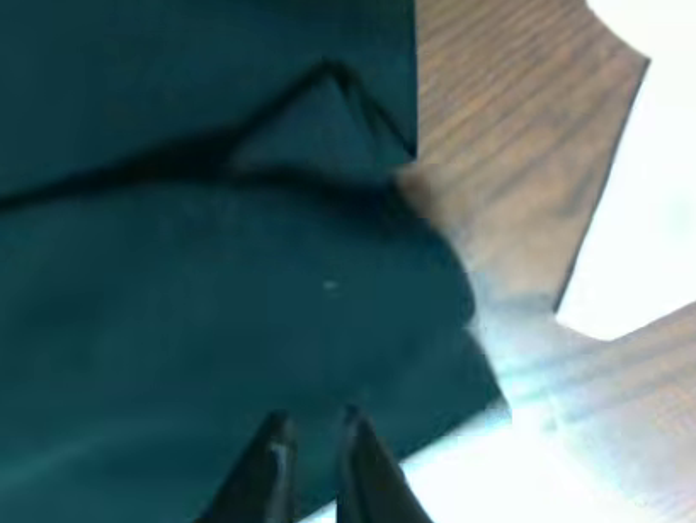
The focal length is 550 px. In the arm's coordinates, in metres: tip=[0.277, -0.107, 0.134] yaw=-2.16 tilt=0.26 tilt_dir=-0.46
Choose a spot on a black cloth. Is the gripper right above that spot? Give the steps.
Black cloth: pixel (85, 252)
Going straight down, the gripper lands at: (329, 276)
Gap right in the picture ≈ -0.106 m
Gap up in the picture ≈ 0.007 m
Picture right, in the arm's axes = (cos(yaw), sin(yaw)) = (cos(-2.16), sin(-2.16)) = (-0.556, -0.831)
Picture up, in the arm's axes = (-sin(yaw), cos(yaw)) = (0.831, -0.556)
Move = gap right * picture right + gap up * picture up = -0.106 * (-0.556, -0.831) + 0.007 * (0.831, -0.556) = (0.065, 0.084) m
New position = tip + move = (0.277, -0.107) + (0.065, 0.084) = (0.342, -0.023) m
Distance to move = sqrt(0.065^2 + 0.084^2) = 0.106 m
Lined up (within 0.02 m)? 0.106 >= 0.02, so no
